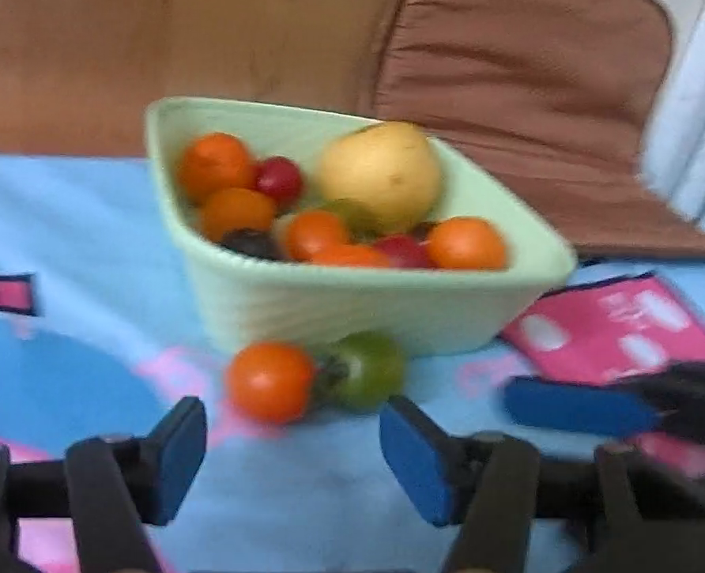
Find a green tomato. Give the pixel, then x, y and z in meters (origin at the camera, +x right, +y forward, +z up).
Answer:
(367, 371), at (0.005, 0.199, -0.029)

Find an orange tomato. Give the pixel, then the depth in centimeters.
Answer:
(270, 380), 18.2 centimeters

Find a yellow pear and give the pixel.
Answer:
(379, 175)

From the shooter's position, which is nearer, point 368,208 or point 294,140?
point 368,208

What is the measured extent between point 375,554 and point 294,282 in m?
0.09

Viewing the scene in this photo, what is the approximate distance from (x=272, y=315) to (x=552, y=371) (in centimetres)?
14.3

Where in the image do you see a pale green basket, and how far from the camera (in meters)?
(367,303), 0.199 meters

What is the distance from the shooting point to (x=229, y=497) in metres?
0.17

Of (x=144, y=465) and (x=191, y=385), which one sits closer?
(x=144, y=465)

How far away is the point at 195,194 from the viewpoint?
0.936ft

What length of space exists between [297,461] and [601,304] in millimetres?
232

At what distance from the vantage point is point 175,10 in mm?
342

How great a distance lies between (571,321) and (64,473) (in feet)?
0.92

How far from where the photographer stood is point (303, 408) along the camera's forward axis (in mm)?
187

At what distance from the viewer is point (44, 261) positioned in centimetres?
22.7

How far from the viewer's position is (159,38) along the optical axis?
349 mm

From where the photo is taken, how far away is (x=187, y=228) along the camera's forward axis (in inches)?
6.97

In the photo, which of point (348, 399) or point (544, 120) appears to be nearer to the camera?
point (348, 399)

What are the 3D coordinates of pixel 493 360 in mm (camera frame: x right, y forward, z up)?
(64, 260, -33)

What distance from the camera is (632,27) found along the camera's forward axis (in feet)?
1.65

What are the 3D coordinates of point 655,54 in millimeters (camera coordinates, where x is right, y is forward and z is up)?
(337, 549, 248)
